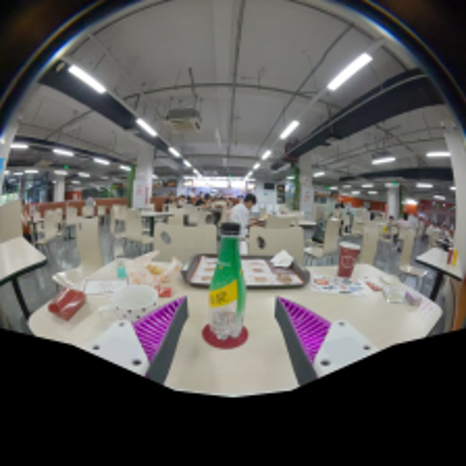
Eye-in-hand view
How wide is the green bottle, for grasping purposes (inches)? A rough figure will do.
2 in.
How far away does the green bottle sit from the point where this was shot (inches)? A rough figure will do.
10 in.
